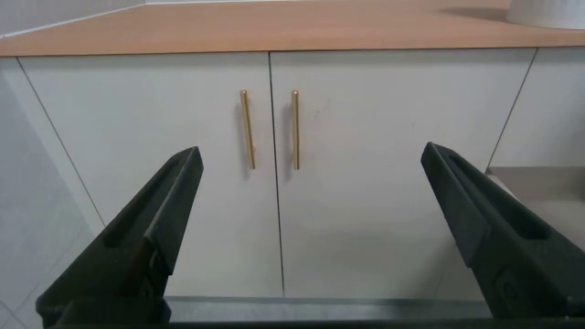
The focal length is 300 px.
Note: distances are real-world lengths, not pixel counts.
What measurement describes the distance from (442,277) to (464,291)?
0.329 feet

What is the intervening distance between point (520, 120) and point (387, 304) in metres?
0.613

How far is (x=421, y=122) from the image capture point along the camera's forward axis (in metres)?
0.507

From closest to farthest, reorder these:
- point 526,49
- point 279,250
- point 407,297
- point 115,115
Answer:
point 526,49
point 115,115
point 279,250
point 407,297

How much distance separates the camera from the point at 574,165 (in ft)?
1.813

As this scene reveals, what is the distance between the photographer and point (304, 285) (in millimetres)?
782

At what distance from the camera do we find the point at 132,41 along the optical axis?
0.437 metres

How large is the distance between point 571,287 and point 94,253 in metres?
0.110

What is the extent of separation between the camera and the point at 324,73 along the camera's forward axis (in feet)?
1.515

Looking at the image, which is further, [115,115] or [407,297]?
[407,297]

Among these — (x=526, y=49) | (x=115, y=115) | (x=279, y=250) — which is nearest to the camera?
(x=526, y=49)

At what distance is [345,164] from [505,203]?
0.472 meters

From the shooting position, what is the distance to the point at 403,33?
0.442 meters

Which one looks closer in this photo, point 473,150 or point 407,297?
point 473,150

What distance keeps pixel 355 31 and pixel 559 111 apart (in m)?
0.380

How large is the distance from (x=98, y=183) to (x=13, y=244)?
163mm

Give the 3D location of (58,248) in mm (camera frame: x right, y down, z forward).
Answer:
(-471, 156, 588)

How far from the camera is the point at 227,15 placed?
63.6 cm

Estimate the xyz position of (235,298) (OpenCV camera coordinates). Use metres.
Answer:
(-0.161, 0.371, 0.854)

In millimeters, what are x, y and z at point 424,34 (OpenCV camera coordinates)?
(204, -208, 441)

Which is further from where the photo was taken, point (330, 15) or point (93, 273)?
point (330, 15)

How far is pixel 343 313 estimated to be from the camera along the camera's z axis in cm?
84.7

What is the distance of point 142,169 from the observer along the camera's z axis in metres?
0.570
